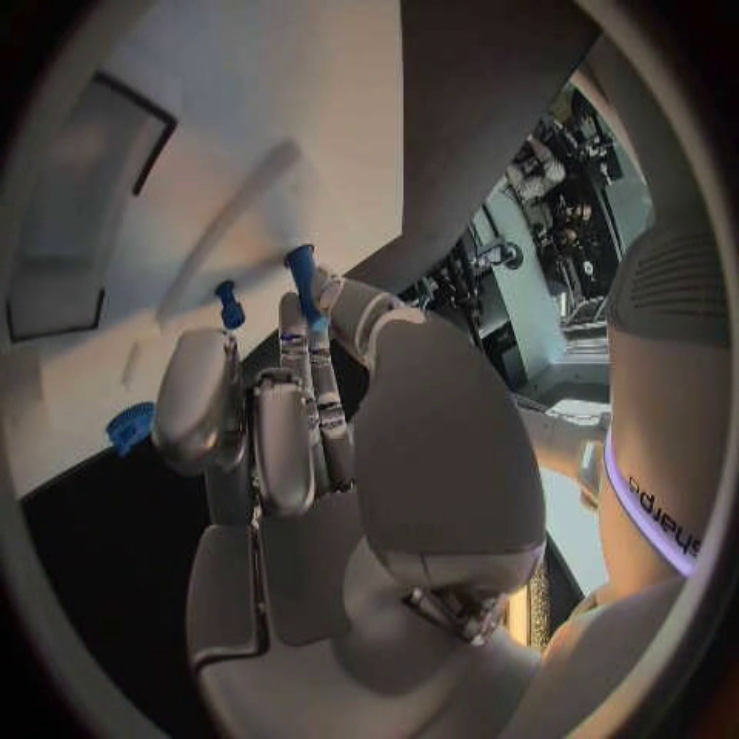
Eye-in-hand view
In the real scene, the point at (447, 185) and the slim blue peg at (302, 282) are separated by 15.9 centimetres, point to point.
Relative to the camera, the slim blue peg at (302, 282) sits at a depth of 12.0 centimetres.
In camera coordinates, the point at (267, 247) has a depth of 10.2 centimetres.
